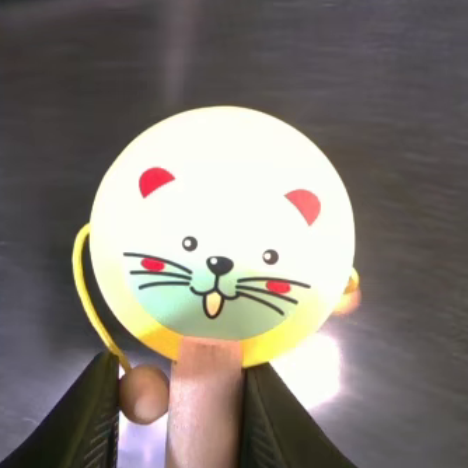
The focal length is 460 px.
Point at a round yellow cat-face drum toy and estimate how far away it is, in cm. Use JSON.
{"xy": [220, 251], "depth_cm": 8.5}
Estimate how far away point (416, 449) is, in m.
0.17
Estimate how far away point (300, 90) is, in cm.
16.6
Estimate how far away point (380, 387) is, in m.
0.17
